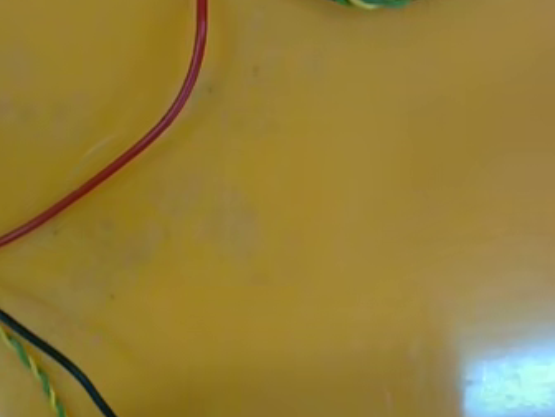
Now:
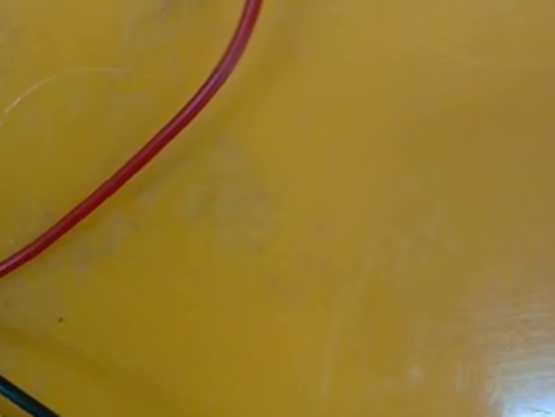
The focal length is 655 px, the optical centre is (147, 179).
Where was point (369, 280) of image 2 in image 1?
[327, 273]
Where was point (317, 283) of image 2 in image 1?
[292, 274]
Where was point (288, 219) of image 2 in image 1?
[273, 231]
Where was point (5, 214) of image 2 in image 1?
[84, 222]
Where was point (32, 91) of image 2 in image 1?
[105, 144]
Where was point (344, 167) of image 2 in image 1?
[312, 198]
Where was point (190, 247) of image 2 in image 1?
[207, 247]
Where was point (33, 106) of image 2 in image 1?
[106, 153]
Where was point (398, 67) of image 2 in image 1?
[350, 134]
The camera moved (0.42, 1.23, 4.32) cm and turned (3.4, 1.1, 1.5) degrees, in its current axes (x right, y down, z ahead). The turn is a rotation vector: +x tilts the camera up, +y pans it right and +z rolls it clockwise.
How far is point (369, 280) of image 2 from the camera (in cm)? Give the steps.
Match in image 1: (327, 273)
Lens distortion: small
Corrected for the turn = (327, 273) rotated by (-3.4, -1.1, -1.5) degrees = (318, 308)
Disparity in x = 318 − 369 = -51 px
Pixels from centre = 318 − 147 = 171 px
Depth = (focal length × move right − pixels from centre × move ahead) ÷ disparity = (655 × 0.42 − 171 × 4.32) ÷ (-51) = (275.1 − 738.72) ÷ (-51) = -463.62 ÷ (-51) = 9.1 cm
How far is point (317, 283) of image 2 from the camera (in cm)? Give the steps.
Match in image 1: (292, 274)
Lens distortion: small
Corrected for the turn = (292, 274) rotated by (-3.4, -1.1, -1.5) degrees = (283, 310)
Disparity in x = 283 − 317 = -34 px
Pixels from centre = 283 − 147 = 136 px
Depth = (focal length × move right − pixels from centre × move ahead) ÷ disparity = (655 × 0.42 − 136 × 4.32) ÷ (-34) = (275.1 − 587.52) ÷ (-34) = -312.42 ÷ (-34) = 9.2 cm
